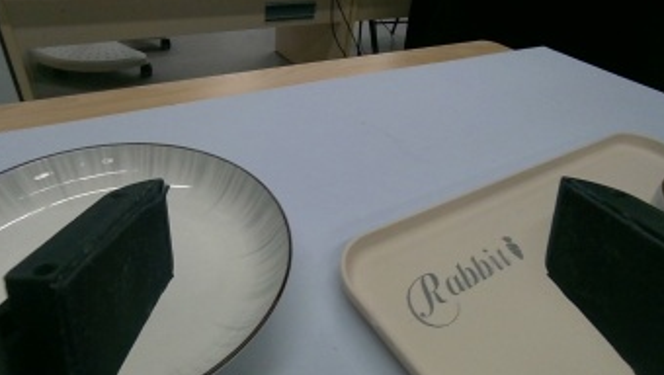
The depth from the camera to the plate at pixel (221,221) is two hundred fifty-seven millimetres.
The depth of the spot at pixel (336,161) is three hundred forty-four millimetres.
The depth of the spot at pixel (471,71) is five hundred fifty-one millimetres.
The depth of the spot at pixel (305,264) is two hundred fifty-two millimetres.
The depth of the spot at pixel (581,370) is two hundred nineteen millimetres.
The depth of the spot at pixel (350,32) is one thousand six hundred seventy-seven millimetres.
